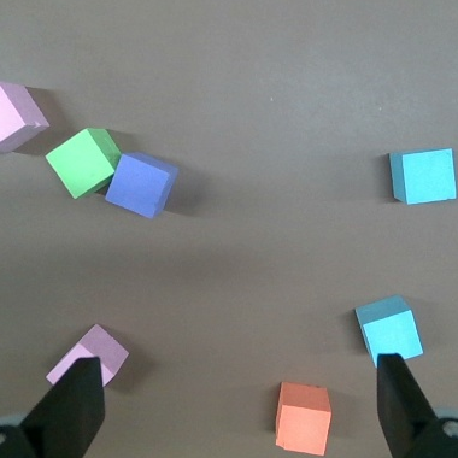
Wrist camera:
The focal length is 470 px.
Operator: What's the move from fingertips to the green block seen at (x=84, y=162), per gripper axis? Report lengths in meters. No need to be exact.
Robot: Left: 0.20 m / up: 0.05 m / forward: 0.39 m.
Operator: wrist camera: gripper needs up or down to point at the cyan block seen at (x=422, y=174)?
Robot: Up.
Operator: Still short of the cyan block seen at (x=422, y=174) after the jaws advance 0.6 m straight ahead?
Robot: No.
